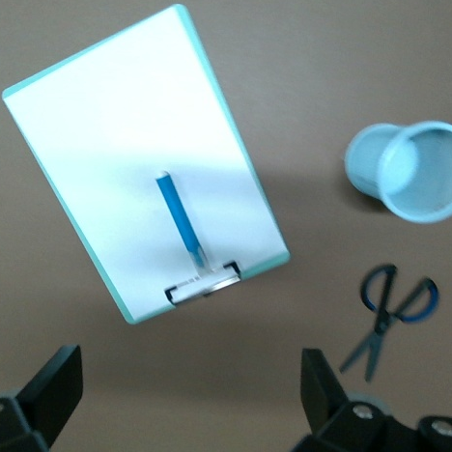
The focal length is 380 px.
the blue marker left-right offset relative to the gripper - Left 3 centimeters.
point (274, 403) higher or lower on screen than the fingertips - Lower.
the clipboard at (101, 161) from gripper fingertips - 31 centimeters.
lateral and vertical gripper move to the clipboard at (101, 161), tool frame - Left 12 centimeters, then up 10 centimeters.
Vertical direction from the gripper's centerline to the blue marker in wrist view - Up.
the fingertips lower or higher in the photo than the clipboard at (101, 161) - Lower.
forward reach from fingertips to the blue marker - 27 centimeters.
